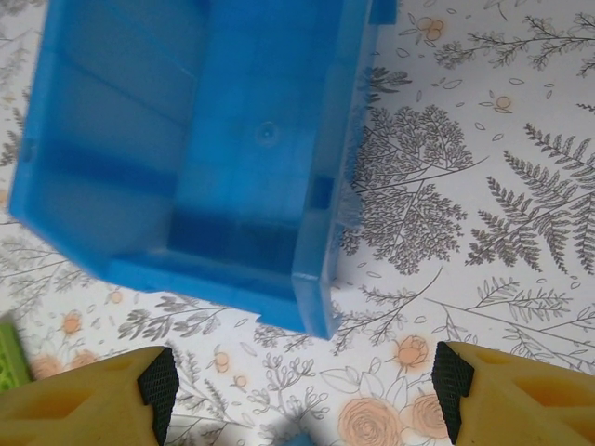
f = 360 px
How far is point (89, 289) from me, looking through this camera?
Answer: approximately 288 mm
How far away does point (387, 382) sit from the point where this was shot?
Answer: approximately 225 mm
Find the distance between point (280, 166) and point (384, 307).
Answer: approximately 116 mm
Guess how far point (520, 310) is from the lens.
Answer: approximately 209 mm
